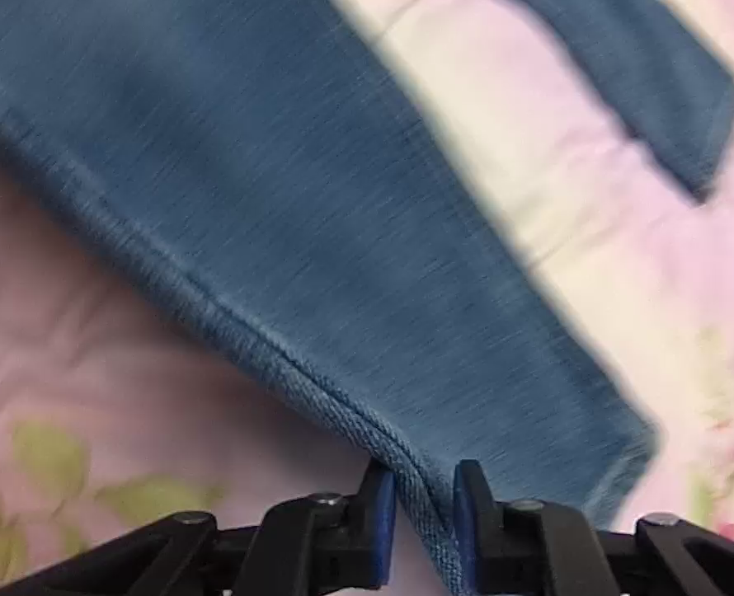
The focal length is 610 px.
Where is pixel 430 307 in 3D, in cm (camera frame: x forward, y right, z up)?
(24.8, 2.5, -0.4)

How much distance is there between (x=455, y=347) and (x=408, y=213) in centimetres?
5.9

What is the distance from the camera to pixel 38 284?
17.9cm

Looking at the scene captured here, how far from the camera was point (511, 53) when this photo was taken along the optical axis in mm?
367

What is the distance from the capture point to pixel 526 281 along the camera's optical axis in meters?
0.281

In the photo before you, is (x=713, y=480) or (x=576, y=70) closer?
(x=713, y=480)

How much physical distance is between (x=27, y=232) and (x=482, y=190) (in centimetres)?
21.2

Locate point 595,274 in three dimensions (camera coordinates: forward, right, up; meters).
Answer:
(0.341, 0.130, 0.014)

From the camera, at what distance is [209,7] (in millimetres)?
238

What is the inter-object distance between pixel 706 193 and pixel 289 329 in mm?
373

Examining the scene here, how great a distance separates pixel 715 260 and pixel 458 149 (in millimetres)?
255

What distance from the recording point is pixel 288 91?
0.803 ft

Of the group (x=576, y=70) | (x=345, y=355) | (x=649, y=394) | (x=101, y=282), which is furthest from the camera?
(x=576, y=70)

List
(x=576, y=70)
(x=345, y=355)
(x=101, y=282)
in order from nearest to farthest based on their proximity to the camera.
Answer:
(x=101, y=282), (x=345, y=355), (x=576, y=70)

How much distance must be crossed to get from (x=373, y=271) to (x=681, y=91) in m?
0.362

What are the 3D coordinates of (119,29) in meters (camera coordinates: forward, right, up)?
(0.203, -0.093, 0.099)

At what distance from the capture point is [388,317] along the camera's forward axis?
237 millimetres

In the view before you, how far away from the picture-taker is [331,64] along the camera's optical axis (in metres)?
0.261

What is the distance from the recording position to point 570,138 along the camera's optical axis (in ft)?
1.219

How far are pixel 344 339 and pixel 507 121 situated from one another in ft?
0.611

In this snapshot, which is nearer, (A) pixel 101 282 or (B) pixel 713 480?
(A) pixel 101 282

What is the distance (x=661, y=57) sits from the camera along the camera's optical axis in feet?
1.467

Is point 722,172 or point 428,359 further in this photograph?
point 722,172
